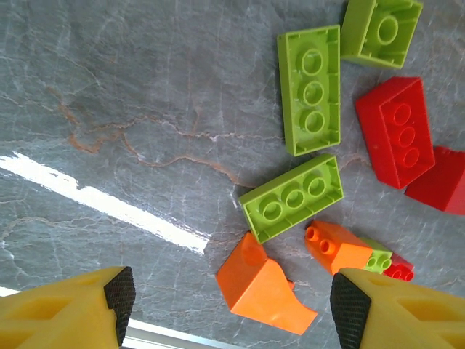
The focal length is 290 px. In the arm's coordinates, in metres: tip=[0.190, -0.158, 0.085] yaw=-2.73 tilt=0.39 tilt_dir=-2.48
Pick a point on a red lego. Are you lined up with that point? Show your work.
Red lego: at (391, 112)
Where the gripper would land: (183, 192)
Gap right in the image ≈ 0.120 m
Gap up in the image ≈ 0.040 m
Image right, in the arm's axes = (cos(yaw), sin(yaw)) = (cos(-2.73), sin(-2.73)) = (-0.916, -0.400)
Image up, in the arm's axes = (-sin(yaw), cos(yaw)) = (0.400, -0.916)
Move = gap right · image right + gap up · image up = 0.120 · (-0.916, -0.400) + 0.040 · (0.400, -0.916) = (-0.094, -0.085) m
Goal = tip + move = (0.190, -0.158) + (-0.094, -0.085) = (0.096, -0.243) m
Length of the move = √((-0.094)² + (-0.085)²) = 0.127 m
Lined up (within 0.02 m)? 0.127 ≥ 0.02, so no
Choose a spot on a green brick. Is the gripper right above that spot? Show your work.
Green brick: at (309, 57)
Where the gripper would land: (183, 192)
Gap right in the image ≈ 0.070 m
Gap up in the image ≈ 0.070 m
Image right, in the arm's axes = (cos(yaw), sin(yaw)) = (cos(-2.73), sin(-2.73)) = (-0.916, -0.400)
Image up, in the arm's axes = (-sin(yaw), cos(yaw)) = (0.400, -0.916)
Move = gap right · image right + gap up · image up = 0.070 · (-0.916, -0.400) + 0.070 · (0.400, -0.916) = (-0.036, -0.092) m
Goal = tip + move = (0.190, -0.158) + (-0.036, -0.092) = (0.154, -0.250) m
Length of the move = √((-0.036)² + (-0.092)²) = 0.099 m
Lined up (within 0.02 m)? 0.099 ≥ 0.02, so no
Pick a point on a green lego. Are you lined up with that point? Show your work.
Green lego: at (378, 27)
Where the gripper would land: (183, 192)
Gap right in the image ≈ 0.101 m
Gap up in the image ≈ 0.084 m
Image right, in the arm's axes = (cos(yaw), sin(yaw)) = (cos(-2.73), sin(-2.73)) = (-0.916, -0.400)
Image up, in the arm's axes = (-sin(yaw), cos(yaw)) = (0.400, -0.916)
Move = gap right · image right + gap up · image up = 0.101 · (-0.916, -0.400) + 0.084 · (0.400, -0.916) = (-0.059, -0.117) m
Goal = tip + move = (0.190, -0.158) + (-0.059, -0.117) = (0.131, -0.275) m
Length of the move = √((-0.059)² + (-0.117)²) = 0.131 m
Lined up (within 0.02 m)? 0.131 ≥ 0.02, so no
